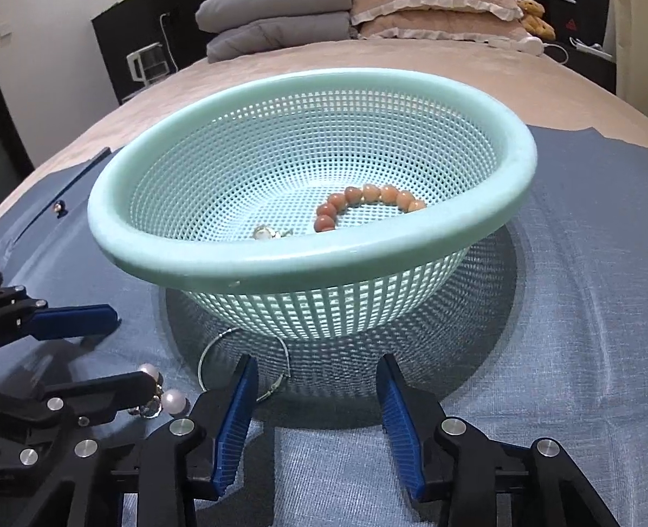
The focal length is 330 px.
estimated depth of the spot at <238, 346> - 151 millimeters
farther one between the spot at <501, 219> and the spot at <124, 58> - The spot at <124, 58>
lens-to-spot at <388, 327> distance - 145 millimeters
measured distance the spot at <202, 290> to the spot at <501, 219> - 82 millimeters
